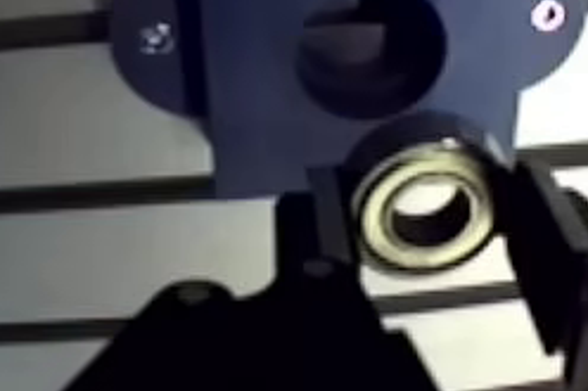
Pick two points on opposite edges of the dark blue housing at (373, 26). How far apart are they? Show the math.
Physical size: about 11.7 cm
Edge pixels: (113, 42), (586, 13)
Size in pixels = sqrt((586 - 113)^2 + (42 - 13)^2) = 474 px
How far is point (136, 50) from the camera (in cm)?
21.5
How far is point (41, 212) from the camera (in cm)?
24.8
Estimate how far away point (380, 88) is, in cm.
21.8
